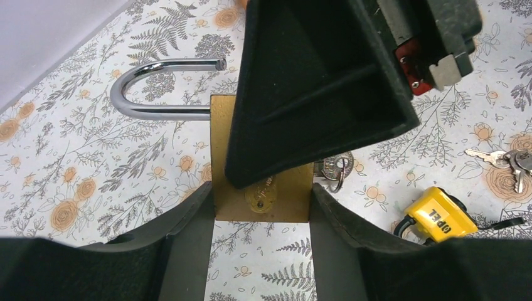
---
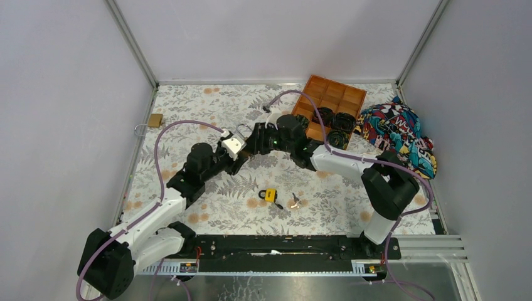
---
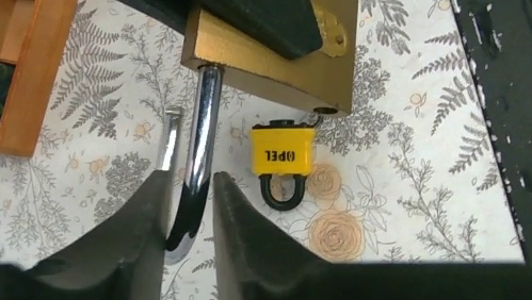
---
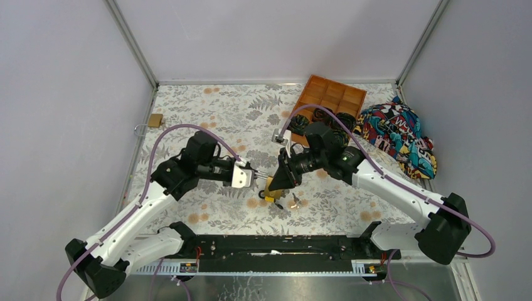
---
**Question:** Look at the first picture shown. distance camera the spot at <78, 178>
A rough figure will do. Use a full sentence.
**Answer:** The camera is separated from the spot at <78, 178> by 36cm.

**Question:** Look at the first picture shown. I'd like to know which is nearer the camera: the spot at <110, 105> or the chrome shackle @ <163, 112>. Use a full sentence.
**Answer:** Of the spot at <110, 105> and the chrome shackle @ <163, 112>, the one in front from the camera's view is the chrome shackle @ <163, 112>.

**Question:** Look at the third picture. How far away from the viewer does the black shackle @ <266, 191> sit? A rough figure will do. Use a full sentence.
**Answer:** In camera coordinates, the black shackle @ <266, 191> has a depth of 36cm.

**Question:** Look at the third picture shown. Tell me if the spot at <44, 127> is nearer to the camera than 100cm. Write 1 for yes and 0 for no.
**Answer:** 1

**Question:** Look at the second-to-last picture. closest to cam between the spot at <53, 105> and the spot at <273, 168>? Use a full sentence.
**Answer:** Of the spot at <53, 105> and the spot at <273, 168>, nearest the camera position is the spot at <273, 168>.

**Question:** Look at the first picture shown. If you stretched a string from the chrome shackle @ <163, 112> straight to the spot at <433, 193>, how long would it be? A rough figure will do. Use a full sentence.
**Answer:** In the real scene, the chrome shackle @ <163, 112> and the spot at <433, 193> are separated by 24cm, point to point.

